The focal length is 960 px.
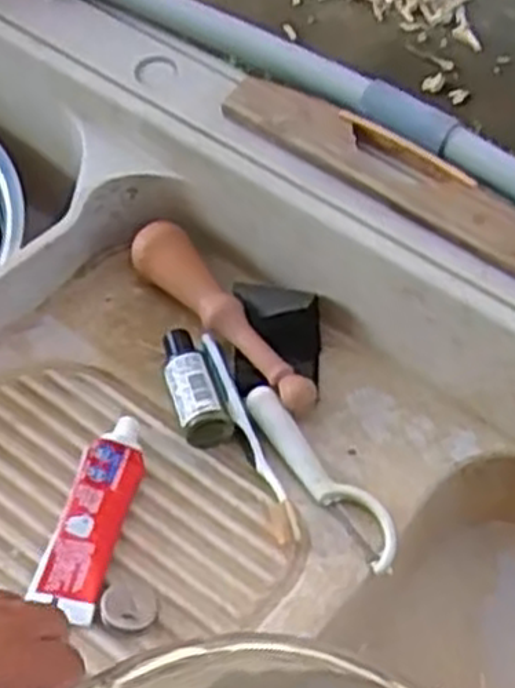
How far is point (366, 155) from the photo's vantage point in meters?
0.677

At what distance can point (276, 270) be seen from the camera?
2.404 ft

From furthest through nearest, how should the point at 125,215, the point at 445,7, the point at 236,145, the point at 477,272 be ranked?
1. the point at 445,7
2. the point at 125,215
3. the point at 236,145
4. the point at 477,272

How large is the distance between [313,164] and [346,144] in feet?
0.088

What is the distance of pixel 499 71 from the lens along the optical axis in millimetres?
2046

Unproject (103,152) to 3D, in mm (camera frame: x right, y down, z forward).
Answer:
(-113, -141, 746)

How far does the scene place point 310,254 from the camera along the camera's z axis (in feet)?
2.276

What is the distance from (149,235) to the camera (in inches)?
29.17

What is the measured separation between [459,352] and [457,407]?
51mm

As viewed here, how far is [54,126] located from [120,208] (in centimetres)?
12.8

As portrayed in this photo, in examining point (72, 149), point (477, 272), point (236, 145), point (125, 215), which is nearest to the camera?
point (477, 272)

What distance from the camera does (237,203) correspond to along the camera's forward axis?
0.714 metres

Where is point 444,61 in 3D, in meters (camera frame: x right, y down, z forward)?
(0.395, -0.591, 2.063)

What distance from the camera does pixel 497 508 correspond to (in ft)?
2.367

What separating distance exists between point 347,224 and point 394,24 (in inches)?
62.47

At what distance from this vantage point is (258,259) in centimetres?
74.1

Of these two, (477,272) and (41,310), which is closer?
(477,272)

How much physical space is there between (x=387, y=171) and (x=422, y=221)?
0.054 m

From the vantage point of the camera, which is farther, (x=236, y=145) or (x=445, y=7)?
(x=445, y=7)

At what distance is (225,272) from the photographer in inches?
30.50

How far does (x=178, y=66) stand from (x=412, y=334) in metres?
0.266

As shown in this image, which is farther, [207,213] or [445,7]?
[445,7]

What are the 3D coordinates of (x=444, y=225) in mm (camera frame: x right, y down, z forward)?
(122, -77, 631)
